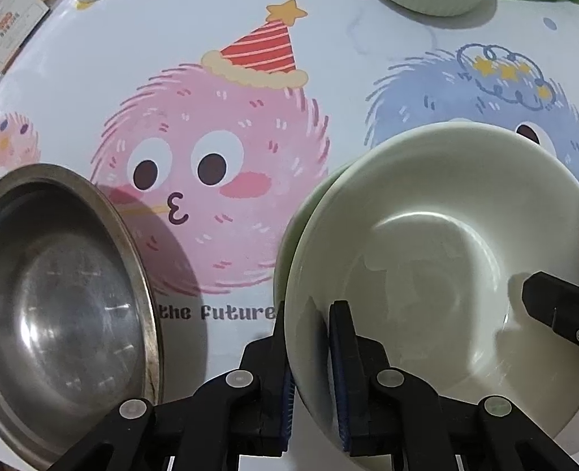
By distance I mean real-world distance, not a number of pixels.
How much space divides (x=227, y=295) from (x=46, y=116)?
214 mm

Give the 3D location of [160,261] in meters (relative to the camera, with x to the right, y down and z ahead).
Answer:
(-0.078, 0.016, 0.200)

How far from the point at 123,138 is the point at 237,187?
3.66 inches

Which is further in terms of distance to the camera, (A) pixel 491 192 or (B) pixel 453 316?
(B) pixel 453 316

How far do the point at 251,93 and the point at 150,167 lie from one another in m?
0.08

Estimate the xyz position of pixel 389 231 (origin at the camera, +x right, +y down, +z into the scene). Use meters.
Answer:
(0.040, -0.002, 0.136)

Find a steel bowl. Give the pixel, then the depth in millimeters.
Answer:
(47, 306), 199 millimeters

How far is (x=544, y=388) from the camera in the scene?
97 millimetres

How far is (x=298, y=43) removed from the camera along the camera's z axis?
211 millimetres

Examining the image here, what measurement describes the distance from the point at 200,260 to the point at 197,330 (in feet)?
0.14

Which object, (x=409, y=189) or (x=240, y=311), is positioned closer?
(x=409, y=189)

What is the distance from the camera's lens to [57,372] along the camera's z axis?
0.630 feet

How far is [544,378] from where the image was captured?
0.10m

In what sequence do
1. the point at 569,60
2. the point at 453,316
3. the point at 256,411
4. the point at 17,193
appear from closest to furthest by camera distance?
the point at 256,411
the point at 453,316
the point at 17,193
the point at 569,60

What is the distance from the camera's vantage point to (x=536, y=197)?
0.334 feet

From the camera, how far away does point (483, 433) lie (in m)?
0.06

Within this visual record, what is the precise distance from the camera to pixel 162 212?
8.03 inches

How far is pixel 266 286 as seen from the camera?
19.3 cm
